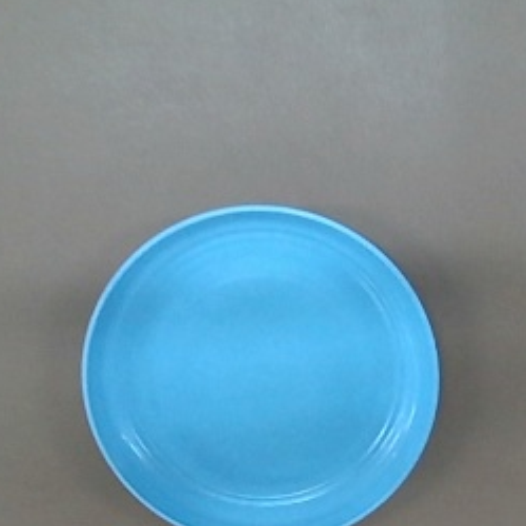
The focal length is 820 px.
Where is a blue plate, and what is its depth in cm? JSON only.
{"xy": [263, 360], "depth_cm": 47.2}
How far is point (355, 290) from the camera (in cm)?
45.9
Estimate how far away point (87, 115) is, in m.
0.44
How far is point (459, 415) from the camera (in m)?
0.49
